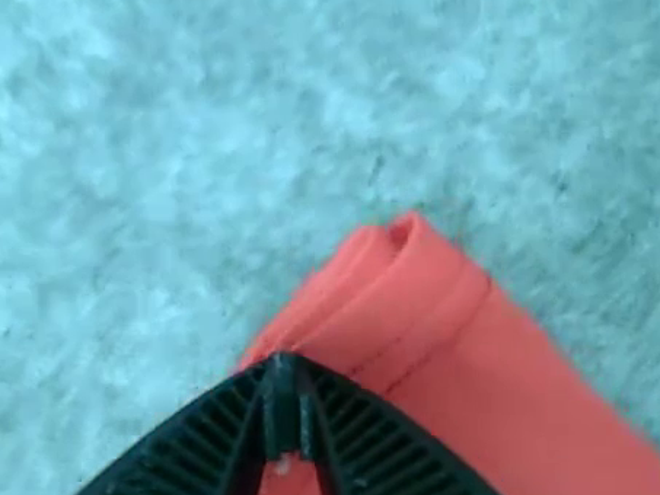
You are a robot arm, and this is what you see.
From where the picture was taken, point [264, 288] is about 117 millimeters away.
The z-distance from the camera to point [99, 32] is 104 millimeters.
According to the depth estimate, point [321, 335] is 119 millimeters from the camera.
